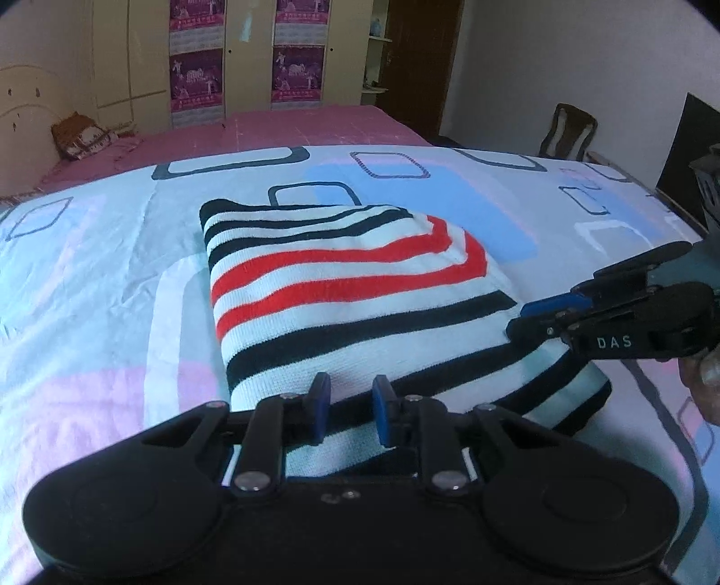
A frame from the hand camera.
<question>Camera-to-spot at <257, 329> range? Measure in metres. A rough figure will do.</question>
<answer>roughly 0.17 m</answer>
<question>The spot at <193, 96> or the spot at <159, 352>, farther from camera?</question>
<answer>the spot at <193, 96></answer>
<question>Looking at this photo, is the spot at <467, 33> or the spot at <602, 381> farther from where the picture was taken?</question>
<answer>the spot at <467, 33></answer>
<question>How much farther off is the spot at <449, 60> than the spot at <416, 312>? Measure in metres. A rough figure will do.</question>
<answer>roughly 2.54 m</answer>
